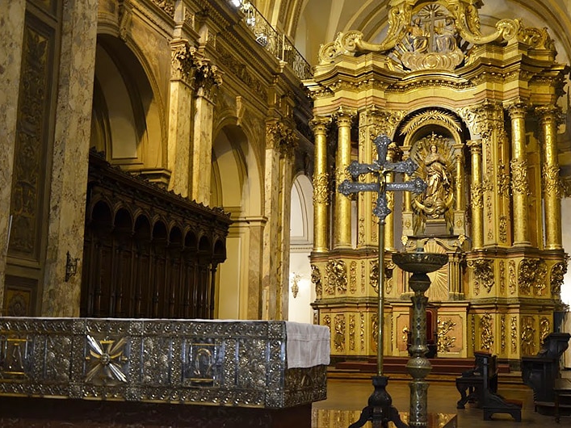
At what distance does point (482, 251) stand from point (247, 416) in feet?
39.5

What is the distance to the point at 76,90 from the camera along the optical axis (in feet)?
24.7

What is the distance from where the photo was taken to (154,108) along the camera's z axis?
12.7m

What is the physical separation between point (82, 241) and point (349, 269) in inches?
391

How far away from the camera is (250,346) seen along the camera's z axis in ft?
15.7

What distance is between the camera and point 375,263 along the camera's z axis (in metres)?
16.6

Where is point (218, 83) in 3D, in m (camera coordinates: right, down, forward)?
(-1.21, -2.35, 14.19)

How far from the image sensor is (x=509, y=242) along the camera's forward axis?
16186 mm

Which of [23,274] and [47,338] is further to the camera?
[23,274]

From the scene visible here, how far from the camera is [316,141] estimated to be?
17868 millimetres

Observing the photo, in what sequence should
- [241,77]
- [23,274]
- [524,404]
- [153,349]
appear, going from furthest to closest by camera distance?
[241,77]
[524,404]
[23,274]
[153,349]

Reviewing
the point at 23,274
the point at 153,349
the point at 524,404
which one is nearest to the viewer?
the point at 153,349

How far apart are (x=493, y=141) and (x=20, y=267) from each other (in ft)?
38.7

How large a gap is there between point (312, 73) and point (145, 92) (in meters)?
8.00

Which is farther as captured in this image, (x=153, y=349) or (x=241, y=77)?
(x=241, y=77)

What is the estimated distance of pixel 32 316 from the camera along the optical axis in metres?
6.88

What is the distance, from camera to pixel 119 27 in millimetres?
11331

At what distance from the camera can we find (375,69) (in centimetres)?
1725

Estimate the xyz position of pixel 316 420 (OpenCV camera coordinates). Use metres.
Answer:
(0.30, 2.04, 7.80)

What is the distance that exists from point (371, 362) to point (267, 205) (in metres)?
3.92

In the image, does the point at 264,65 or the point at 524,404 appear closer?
the point at 524,404

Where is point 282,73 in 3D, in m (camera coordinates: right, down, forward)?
(-0.07, -3.10, 17.44)

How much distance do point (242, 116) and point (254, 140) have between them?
816 mm
